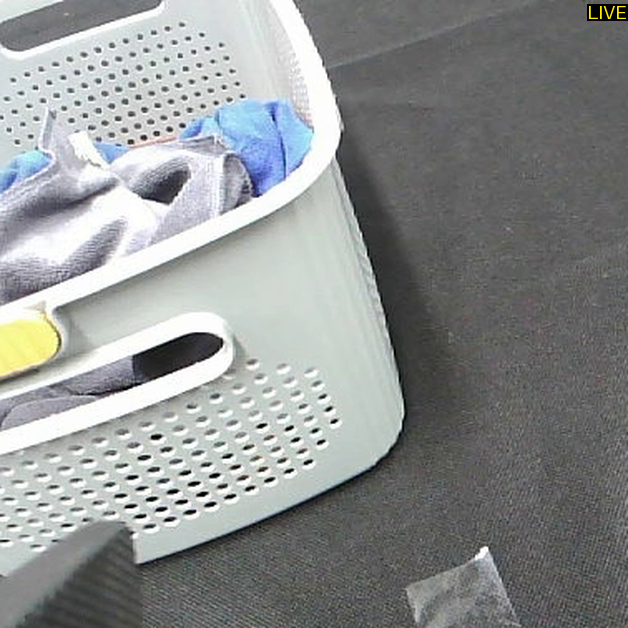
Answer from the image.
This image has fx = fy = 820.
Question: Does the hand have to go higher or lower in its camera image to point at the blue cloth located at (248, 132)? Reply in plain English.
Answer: Nudge it up.

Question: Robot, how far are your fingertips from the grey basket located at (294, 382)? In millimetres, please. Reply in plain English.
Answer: That's about 249 millimetres.

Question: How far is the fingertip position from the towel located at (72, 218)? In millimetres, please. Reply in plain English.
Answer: 372 millimetres away.

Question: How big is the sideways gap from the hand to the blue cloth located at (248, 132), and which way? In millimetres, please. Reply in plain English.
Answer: From here, 109 millimetres left.

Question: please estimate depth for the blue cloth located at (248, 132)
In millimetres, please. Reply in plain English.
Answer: Estimated at 516 millimetres.

